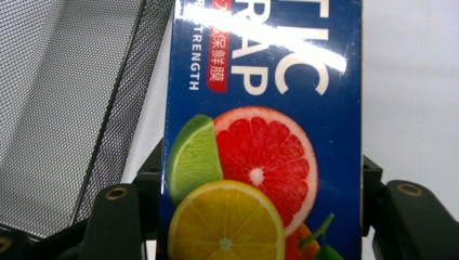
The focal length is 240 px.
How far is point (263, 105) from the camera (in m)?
0.07
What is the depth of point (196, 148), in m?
0.07
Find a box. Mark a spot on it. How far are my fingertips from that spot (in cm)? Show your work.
Where the fingertips would meet: pixel (247, 148), depth ≈ 11.2 cm
Box: pixel (262, 156), depth ≈ 6.8 cm
Forward = object depth - fingertip depth = 6.8 - 11.2 = -4.4 cm
Right of the fingertips ≈ 0.1 cm
Down from the fingertips ≈ -0.1 cm
Total distance = √(forward² + right² + down²) = √((-4.4)² + 0.1² + (-0.1)²) = 4.4 cm
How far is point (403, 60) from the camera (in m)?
0.21
